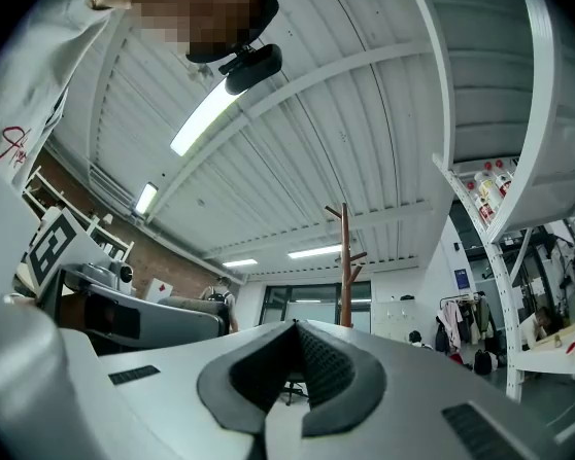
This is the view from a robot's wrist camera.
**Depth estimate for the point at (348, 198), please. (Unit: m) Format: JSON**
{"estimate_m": 2.21}

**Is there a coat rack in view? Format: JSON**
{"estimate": true}

